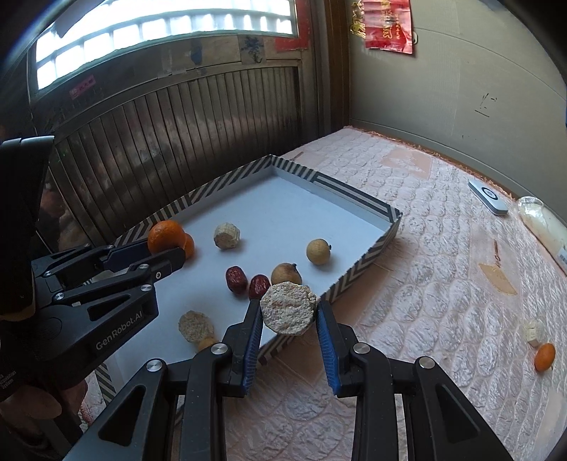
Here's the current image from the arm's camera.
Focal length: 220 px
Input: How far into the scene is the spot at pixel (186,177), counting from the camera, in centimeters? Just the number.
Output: 39.7
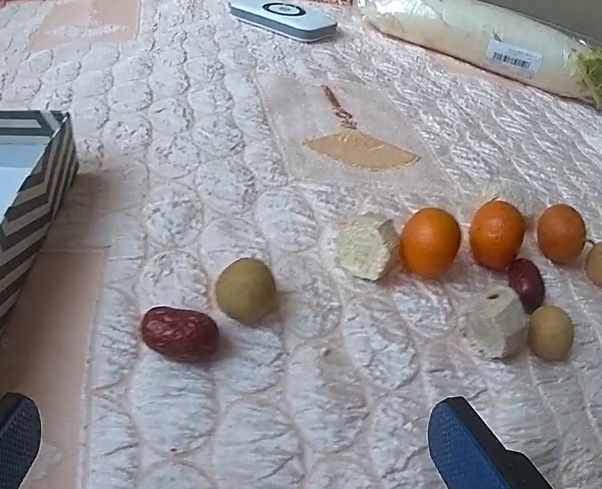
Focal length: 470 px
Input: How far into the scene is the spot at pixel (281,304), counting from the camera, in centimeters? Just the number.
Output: 19.2
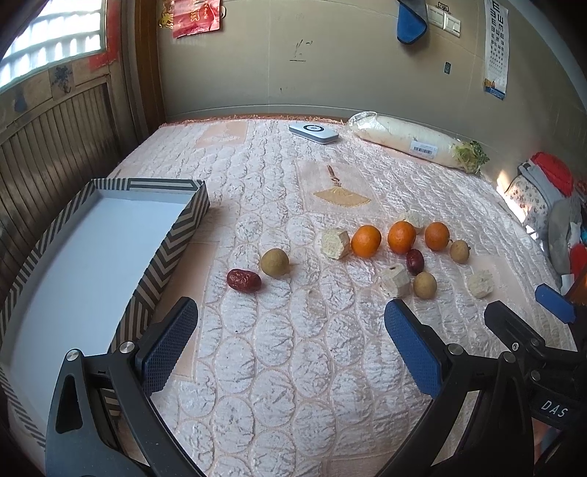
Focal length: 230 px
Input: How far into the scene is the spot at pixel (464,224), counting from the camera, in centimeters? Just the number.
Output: 26.3
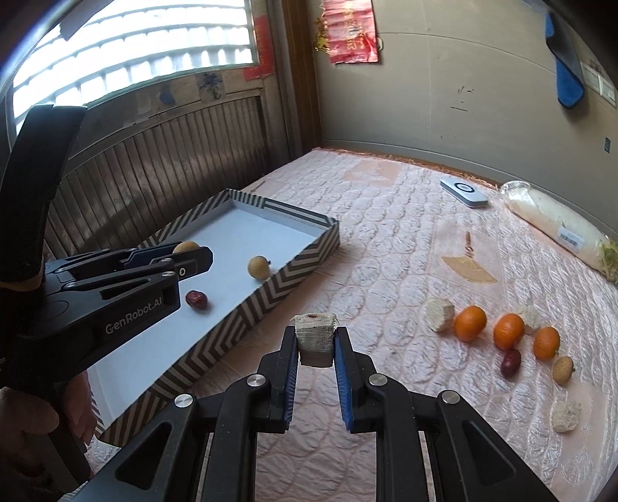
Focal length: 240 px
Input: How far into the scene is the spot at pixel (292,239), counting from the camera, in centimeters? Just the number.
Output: 30.0
